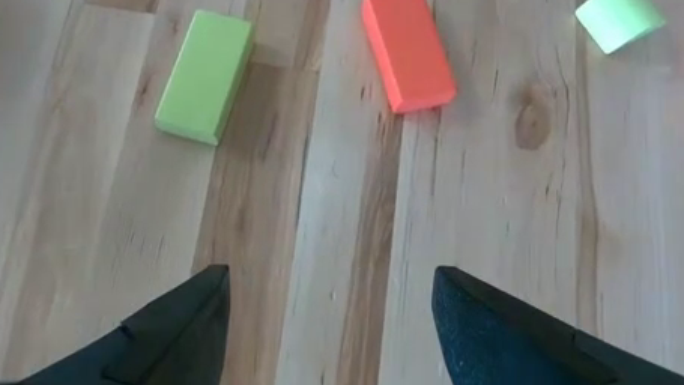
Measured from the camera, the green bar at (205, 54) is 22.4 centimeters away.
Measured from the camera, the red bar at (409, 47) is 24.0 centimeters away.
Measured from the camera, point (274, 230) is 21.9 centimeters away.
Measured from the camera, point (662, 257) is 24.3 centimeters away.
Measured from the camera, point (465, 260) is 22.8 centimeters away.
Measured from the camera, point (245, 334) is 20.5 centimeters away.
